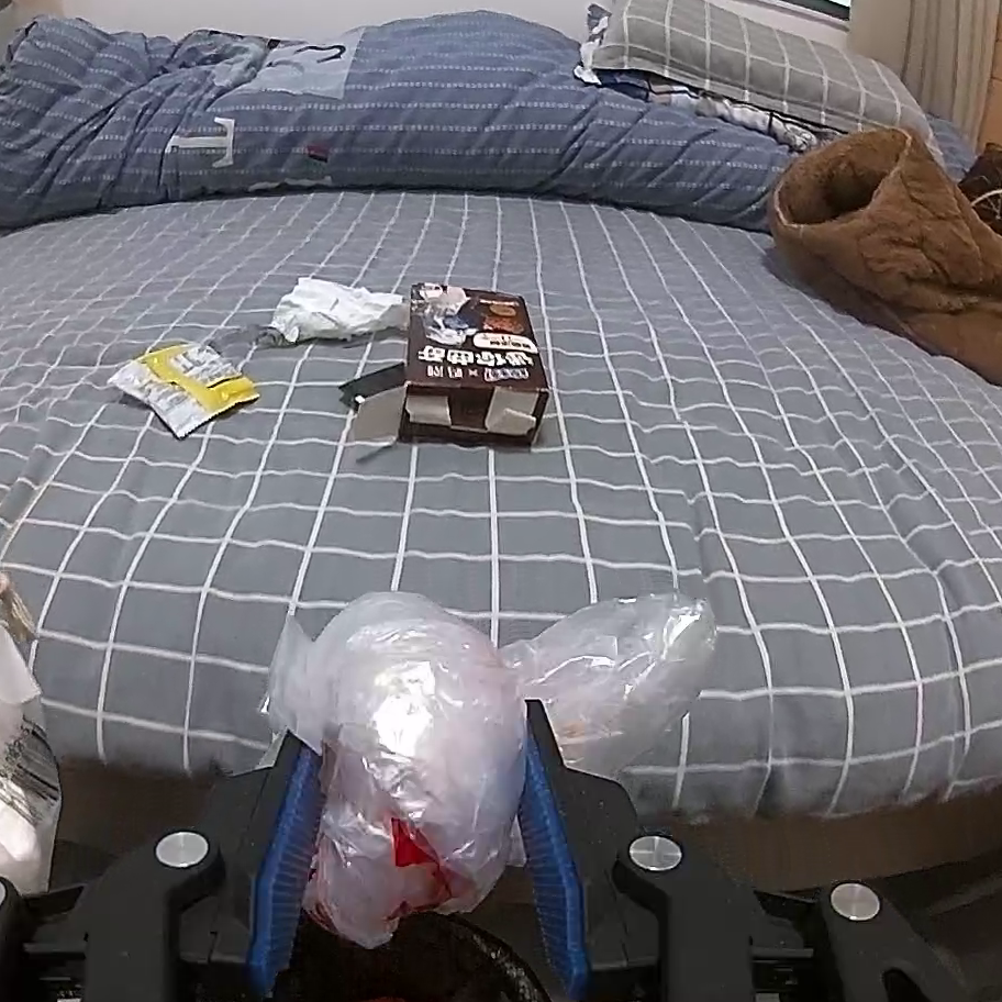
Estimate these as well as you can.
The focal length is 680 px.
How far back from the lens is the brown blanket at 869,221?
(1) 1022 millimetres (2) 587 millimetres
2
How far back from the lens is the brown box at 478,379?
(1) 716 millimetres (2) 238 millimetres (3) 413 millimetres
3
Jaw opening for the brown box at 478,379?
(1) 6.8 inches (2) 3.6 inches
2
